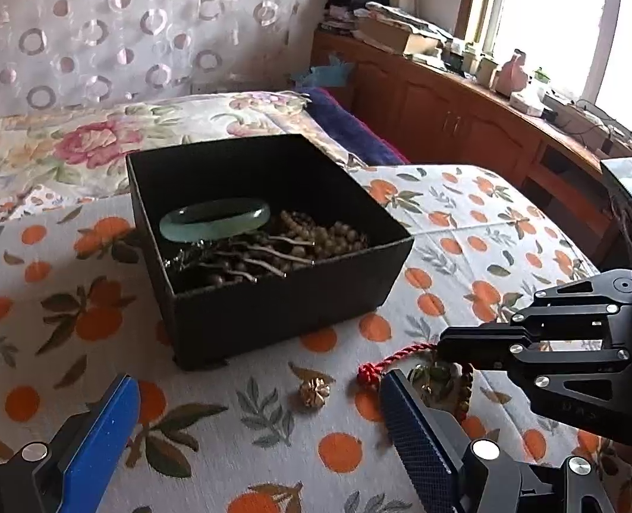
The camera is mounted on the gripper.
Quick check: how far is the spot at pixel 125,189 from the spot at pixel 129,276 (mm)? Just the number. 621
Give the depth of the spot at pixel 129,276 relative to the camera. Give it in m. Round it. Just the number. 0.20
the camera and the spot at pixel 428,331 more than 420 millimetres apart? No
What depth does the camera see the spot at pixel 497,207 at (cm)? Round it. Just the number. 38
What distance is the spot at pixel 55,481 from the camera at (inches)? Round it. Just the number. 2
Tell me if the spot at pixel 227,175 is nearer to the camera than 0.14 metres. No
